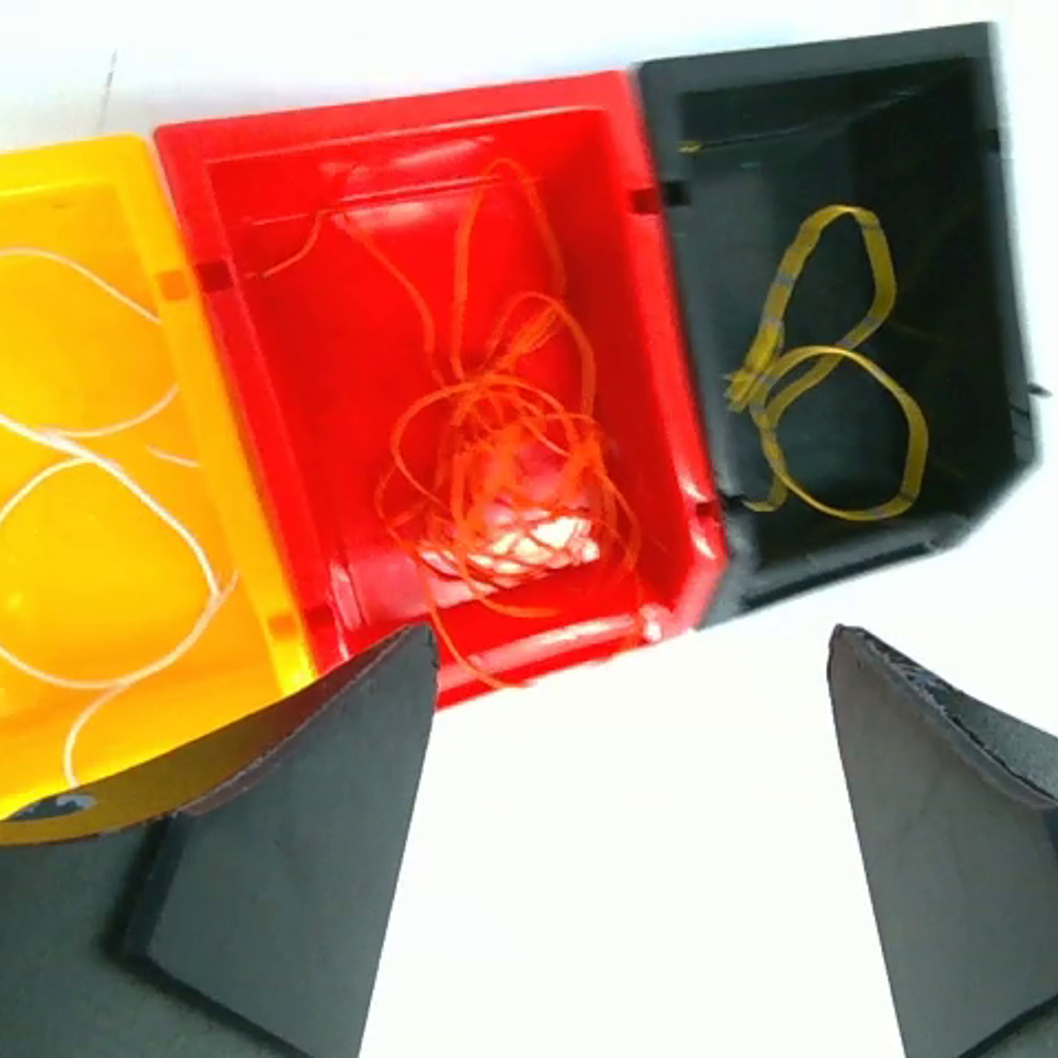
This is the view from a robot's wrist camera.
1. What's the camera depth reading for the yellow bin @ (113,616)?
I'd say 28.0 cm.
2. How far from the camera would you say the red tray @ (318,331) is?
27.9 cm or so.
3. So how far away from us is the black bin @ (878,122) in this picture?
Roughly 30.4 cm.
